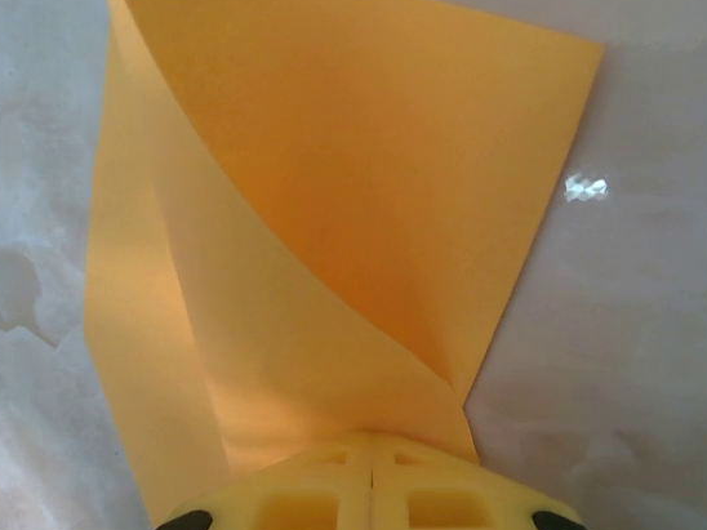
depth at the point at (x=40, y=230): 13.2 cm
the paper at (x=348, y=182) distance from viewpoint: 8.3 cm
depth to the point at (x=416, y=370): 8.4 cm
